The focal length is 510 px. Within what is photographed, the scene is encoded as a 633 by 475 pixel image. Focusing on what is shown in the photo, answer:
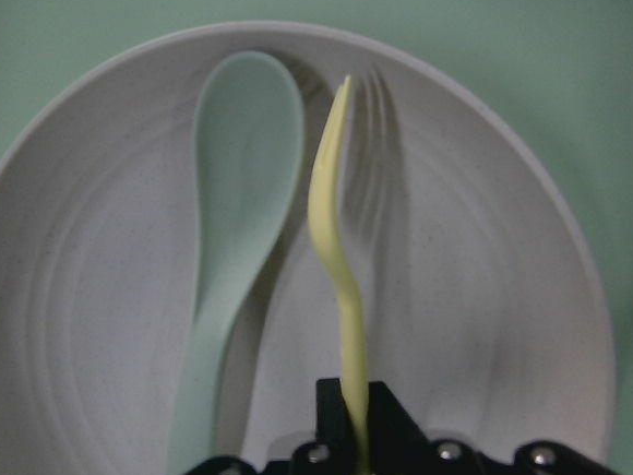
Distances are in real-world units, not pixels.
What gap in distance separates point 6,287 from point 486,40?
0.570ft

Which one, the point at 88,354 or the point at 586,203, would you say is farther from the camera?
the point at 88,354

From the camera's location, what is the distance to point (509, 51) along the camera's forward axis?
0.505 ft

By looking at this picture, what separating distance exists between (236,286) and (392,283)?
50mm

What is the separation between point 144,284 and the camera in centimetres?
17.5

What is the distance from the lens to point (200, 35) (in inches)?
5.69

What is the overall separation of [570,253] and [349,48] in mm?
85

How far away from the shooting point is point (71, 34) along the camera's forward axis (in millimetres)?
178

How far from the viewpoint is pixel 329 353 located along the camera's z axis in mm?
167

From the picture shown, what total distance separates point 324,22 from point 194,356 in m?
0.118

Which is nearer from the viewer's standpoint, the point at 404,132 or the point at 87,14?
the point at 404,132

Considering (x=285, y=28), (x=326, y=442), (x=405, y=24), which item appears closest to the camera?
(x=326, y=442)

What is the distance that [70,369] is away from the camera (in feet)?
0.575

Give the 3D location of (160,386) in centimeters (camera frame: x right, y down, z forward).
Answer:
(-5.4, 5.1, 17.6)

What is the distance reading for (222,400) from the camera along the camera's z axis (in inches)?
6.75

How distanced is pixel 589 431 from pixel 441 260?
2.54 inches

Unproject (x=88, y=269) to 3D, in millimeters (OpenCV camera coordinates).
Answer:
(-78, 11, 174)

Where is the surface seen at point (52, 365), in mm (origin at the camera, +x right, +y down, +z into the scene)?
(-90, 44, 174)

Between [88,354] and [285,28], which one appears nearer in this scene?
[285,28]

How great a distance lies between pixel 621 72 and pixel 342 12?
0.087 m

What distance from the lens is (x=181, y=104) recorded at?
6.23 inches

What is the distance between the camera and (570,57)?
151mm

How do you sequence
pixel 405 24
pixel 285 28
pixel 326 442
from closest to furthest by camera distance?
1. pixel 326 442
2. pixel 285 28
3. pixel 405 24
